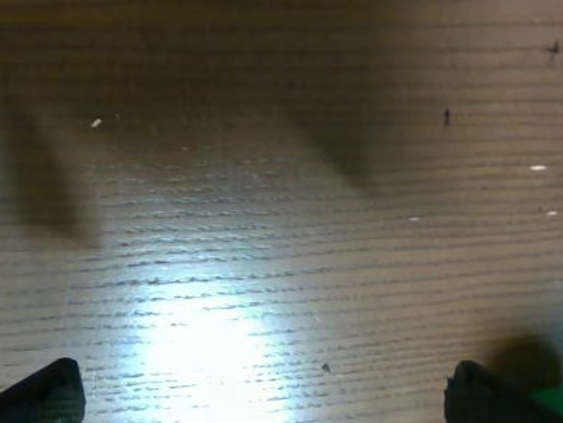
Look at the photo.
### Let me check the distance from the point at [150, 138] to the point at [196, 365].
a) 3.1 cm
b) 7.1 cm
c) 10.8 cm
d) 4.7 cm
b

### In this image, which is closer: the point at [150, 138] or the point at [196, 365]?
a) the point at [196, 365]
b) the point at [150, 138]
b

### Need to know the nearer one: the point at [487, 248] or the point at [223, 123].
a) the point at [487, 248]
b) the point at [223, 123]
b

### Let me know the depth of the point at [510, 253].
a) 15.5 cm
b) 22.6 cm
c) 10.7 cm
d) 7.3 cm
a

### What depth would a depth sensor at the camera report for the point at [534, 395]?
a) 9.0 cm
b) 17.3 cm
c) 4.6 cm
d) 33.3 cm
b

